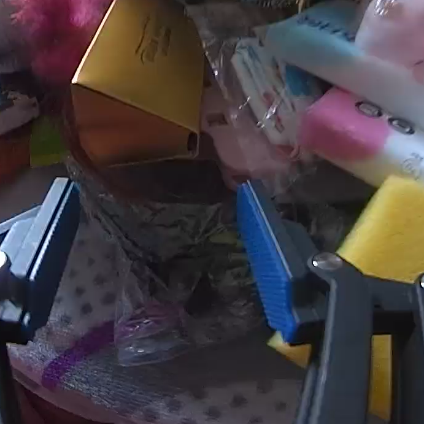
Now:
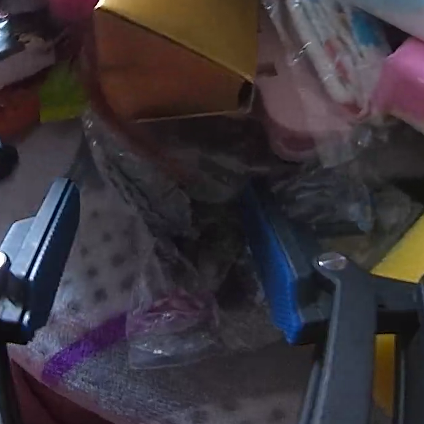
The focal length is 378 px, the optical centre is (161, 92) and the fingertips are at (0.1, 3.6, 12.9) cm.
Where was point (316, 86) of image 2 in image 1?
[257, 131]
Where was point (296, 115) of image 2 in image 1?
[238, 157]
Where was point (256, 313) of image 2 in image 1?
[220, 316]
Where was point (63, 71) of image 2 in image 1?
[47, 124]
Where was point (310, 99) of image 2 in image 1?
[252, 143]
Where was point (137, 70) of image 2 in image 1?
[106, 127]
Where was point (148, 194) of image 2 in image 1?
[123, 227]
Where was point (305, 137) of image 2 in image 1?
[247, 175]
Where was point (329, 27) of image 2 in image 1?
[266, 81]
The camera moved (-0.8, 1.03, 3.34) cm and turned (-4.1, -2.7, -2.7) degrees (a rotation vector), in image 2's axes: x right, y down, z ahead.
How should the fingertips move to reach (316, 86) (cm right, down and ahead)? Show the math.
In image 1: (257, 131)
Lens distortion: too large to triangulate
Depth ~ 13.0 cm
Right of the camera ~ 5.7 cm
Down from the camera ~ -0.2 cm
Offset = (right, down, depth) - fingertips = (5.7, -0.2, 13.0) - (0.1, 3.6, 12.9) = (5.6, -3.8, 0.1) cm
Would the fingertips close on that exact spot? no
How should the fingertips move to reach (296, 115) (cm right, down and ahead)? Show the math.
In image 1: (238, 157)
Lens distortion: too large to triangulate
Depth ~ 12.8 cm
Right of the camera ~ 4.8 cm
Down from the camera ~ 0.8 cm
Offset = (right, down, depth) - fingertips = (4.8, 0.8, 12.8) - (0.1, 3.6, 12.9) = (4.7, -2.8, -0.1) cm
Would the fingertips close on that exact spot? no
